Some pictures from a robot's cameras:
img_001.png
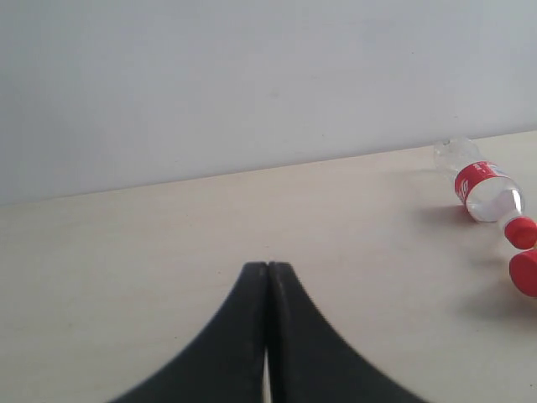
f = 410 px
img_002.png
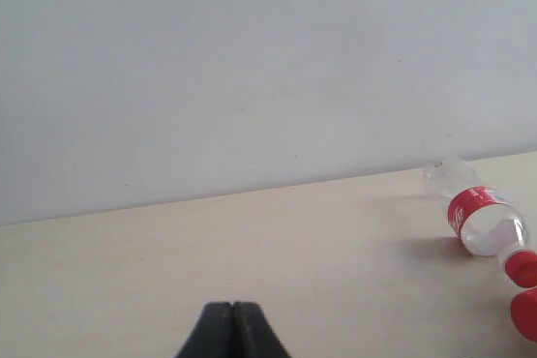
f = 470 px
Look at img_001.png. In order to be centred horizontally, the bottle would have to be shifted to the left.
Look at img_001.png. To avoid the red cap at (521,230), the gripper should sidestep left.
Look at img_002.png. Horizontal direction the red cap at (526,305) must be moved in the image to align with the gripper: left.
